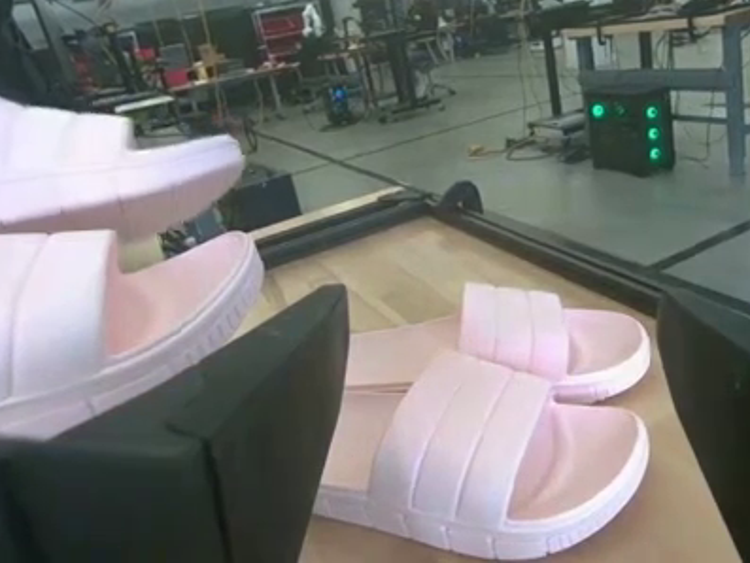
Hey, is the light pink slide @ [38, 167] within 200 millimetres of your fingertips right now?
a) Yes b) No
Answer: b) No
